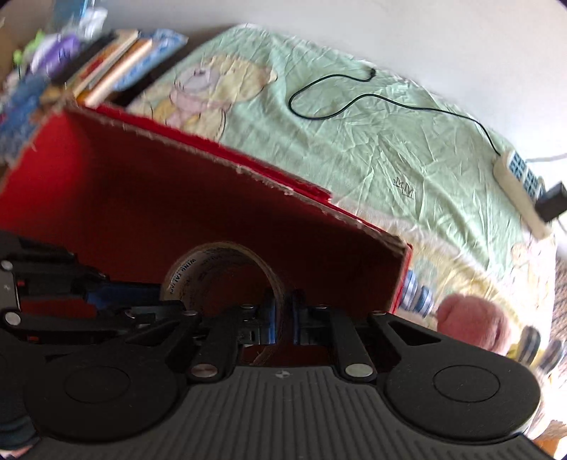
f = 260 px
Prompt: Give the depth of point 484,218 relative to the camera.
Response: 0.264 m

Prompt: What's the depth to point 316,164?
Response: 0.268 m

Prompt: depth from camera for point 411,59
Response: 0.334 m

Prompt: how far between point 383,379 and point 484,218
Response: 0.317 m

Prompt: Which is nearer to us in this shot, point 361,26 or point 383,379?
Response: point 383,379

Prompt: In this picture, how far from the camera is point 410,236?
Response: 0.244 m

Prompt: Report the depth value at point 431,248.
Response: 0.240 m

